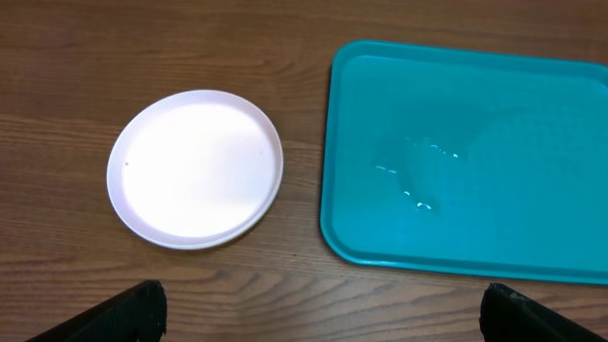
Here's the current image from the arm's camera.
L/R of the turquoise tray at 485,144 w.r.t. gripper: Right
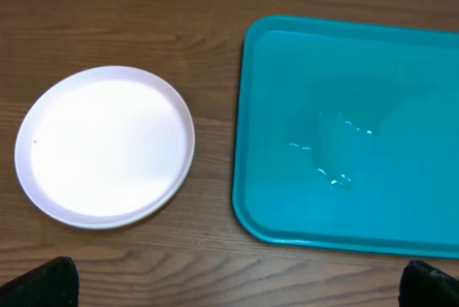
L/R of the turquoise tray at 401,133 w.r.t. gripper: Right
